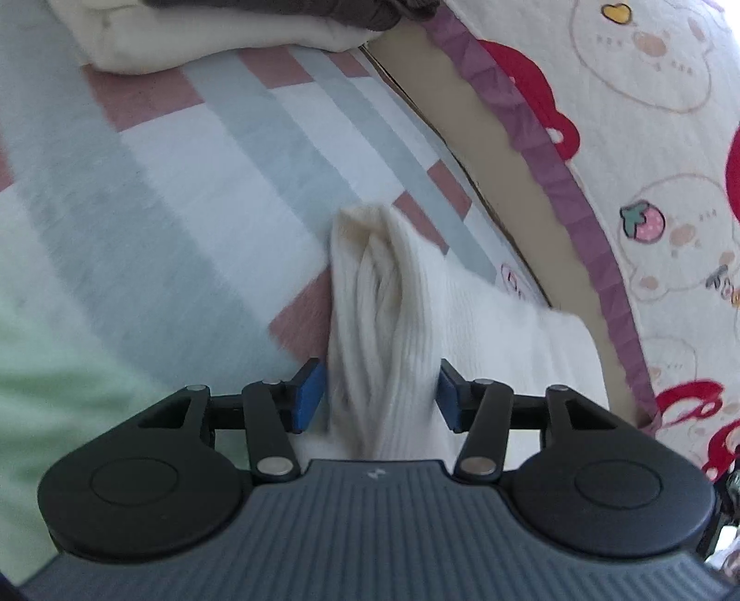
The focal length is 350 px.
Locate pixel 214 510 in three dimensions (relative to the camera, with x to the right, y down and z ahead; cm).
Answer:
(-2.8, 3.7, 4.7)

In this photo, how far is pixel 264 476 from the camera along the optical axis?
0.199 ft

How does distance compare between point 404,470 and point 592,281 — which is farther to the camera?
point 592,281

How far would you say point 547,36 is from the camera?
28.1cm

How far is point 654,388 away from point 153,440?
0.745 meters

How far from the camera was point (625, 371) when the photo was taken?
505 millimetres

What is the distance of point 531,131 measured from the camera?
0.368 m

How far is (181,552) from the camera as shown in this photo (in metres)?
0.037

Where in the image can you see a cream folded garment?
(222,36)

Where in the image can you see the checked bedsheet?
(194, 184)

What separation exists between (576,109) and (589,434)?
422 mm

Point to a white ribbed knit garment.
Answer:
[397,315]

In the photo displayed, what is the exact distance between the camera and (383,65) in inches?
15.29

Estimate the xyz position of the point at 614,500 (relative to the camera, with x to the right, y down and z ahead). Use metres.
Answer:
(0.045, 0.038, 0.045)

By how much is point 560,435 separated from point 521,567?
40mm

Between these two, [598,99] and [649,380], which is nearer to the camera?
[598,99]

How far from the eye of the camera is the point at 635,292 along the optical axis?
0.425 meters

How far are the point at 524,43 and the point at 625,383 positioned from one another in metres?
0.599

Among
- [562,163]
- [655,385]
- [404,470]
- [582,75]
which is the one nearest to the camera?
[404,470]

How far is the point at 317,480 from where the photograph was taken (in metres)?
0.059
